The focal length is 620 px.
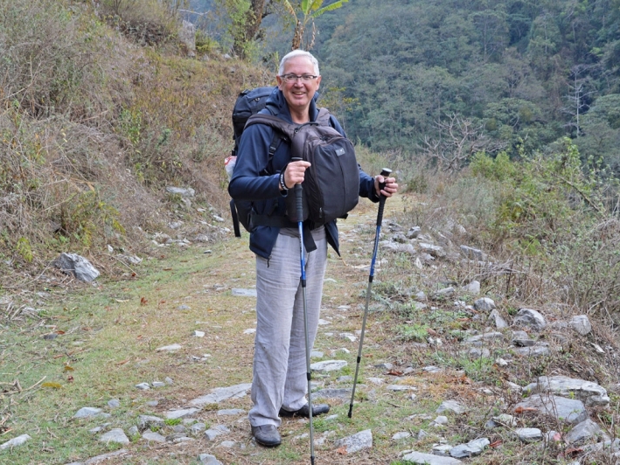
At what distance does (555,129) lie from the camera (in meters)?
38.9

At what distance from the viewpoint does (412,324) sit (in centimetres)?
525

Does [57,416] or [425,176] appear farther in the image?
[425,176]

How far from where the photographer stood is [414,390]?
389 cm

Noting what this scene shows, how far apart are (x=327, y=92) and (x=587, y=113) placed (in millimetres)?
20830

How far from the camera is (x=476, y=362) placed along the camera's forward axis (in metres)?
4.20

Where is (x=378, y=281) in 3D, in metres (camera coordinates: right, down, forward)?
(0.72, 0.51, 6.47)

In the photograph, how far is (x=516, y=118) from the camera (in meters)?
40.0

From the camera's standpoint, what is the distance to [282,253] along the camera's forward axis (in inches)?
125

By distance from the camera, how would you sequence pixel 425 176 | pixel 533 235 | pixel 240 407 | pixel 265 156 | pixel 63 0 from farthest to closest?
pixel 425 176 > pixel 63 0 > pixel 533 235 > pixel 240 407 > pixel 265 156

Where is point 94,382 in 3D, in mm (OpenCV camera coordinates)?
(-1474, 1023, 4224)

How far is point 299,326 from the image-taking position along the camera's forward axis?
349cm

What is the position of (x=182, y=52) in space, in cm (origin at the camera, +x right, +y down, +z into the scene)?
(-365, -516, 1768)

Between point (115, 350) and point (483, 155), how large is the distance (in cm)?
1432

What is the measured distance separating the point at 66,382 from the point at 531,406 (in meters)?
3.00

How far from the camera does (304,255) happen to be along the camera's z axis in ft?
10.7

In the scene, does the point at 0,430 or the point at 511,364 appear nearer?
the point at 0,430

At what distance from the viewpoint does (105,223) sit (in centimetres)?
815

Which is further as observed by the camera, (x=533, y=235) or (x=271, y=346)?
(x=533, y=235)

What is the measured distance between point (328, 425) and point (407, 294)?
2686mm

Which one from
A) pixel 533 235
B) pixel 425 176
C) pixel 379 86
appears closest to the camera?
pixel 533 235

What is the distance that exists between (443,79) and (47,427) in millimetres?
46422

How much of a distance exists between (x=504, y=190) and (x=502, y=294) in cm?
650
